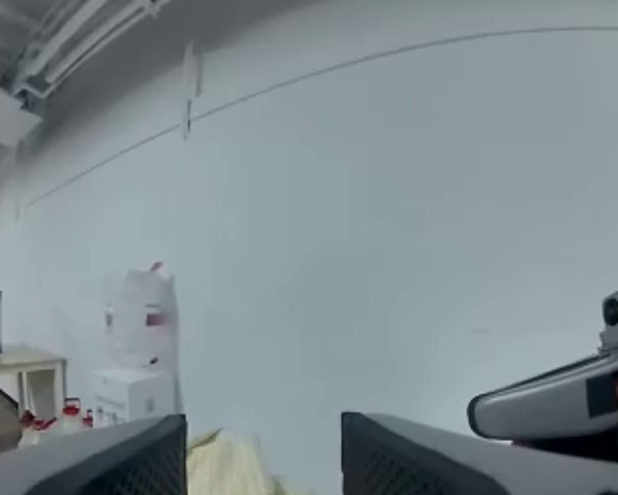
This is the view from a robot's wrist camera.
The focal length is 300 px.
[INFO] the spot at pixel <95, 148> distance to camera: 189 cm
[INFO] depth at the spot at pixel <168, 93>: 165 cm
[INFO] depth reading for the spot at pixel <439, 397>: 92 cm
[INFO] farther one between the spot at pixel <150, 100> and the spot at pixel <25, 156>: the spot at pixel <25, 156>
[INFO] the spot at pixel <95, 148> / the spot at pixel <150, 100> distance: 61 cm
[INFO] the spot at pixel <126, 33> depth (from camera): 205 cm
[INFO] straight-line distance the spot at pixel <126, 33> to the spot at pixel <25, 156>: 188 cm
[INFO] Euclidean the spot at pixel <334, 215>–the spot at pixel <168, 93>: 133 cm
